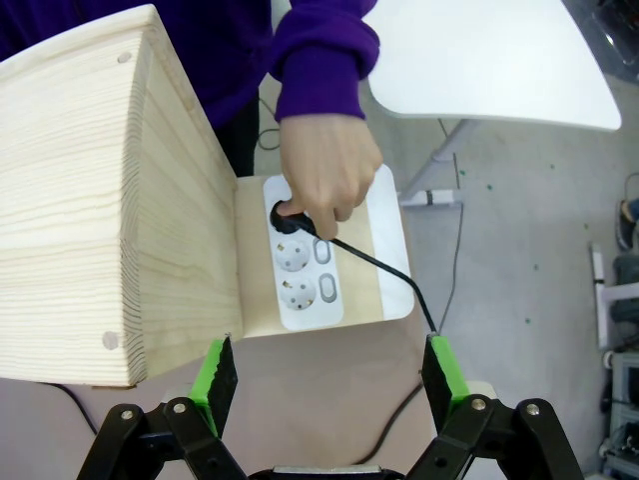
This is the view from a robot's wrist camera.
From the viewpoint of this photo, the point at (380, 361) is 46.5 centimetres away.
In the real scene, the point at (14, 257) and the point at (77, 34) are separated by 13.3 centimetres, point to point.
In terms of distance to the camera, between the point at (402, 127) and the point at (77, 34) the larger belongs to the point at (402, 127).
The point at (502, 129) lies at roughly 153.0 centimetres from the camera.
